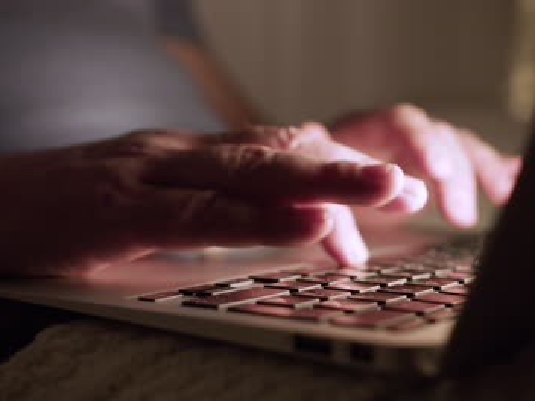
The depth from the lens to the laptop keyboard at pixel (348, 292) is 47 cm.
